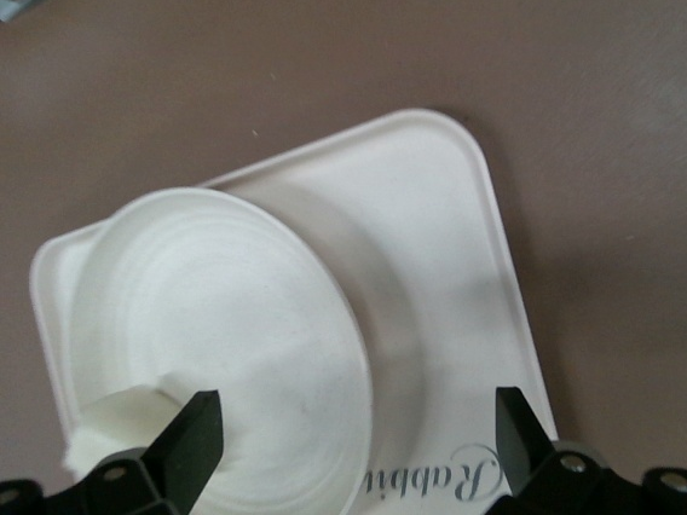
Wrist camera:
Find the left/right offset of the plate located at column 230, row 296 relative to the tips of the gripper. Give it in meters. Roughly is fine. left: 0.08
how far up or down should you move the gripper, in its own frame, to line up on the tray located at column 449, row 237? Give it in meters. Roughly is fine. up: 0.05
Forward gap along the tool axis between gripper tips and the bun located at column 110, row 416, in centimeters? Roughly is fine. 9
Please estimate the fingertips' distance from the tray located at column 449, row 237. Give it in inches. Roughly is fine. 3
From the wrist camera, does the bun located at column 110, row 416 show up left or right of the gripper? left
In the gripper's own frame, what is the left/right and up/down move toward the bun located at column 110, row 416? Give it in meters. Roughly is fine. left: 0.14, then down: 0.06
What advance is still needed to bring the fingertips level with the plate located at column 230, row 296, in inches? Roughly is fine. 4
